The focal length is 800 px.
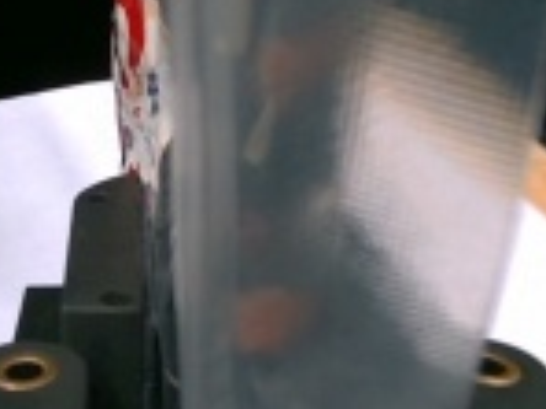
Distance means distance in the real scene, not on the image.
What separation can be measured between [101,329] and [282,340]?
0.99 inches

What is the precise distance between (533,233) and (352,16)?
0.46 metres

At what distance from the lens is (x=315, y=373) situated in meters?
0.07

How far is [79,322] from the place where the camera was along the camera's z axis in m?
0.08

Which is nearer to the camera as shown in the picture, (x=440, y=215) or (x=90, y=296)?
(x=440, y=215)

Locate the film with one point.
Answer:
(352, 112)

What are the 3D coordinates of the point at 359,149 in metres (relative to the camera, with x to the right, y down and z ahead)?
(0.006, -0.004, 0.059)

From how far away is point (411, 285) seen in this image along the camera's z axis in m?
0.06

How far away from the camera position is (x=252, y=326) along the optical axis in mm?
62

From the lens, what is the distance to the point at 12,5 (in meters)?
1.10

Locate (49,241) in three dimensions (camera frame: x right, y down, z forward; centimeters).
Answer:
(-12.7, 2.1, 44.3)

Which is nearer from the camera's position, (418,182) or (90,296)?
(418,182)

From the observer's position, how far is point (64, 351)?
75 millimetres

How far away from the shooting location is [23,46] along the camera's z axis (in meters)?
1.15

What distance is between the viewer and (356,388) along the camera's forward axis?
0.217 feet

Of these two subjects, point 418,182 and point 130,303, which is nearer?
point 418,182
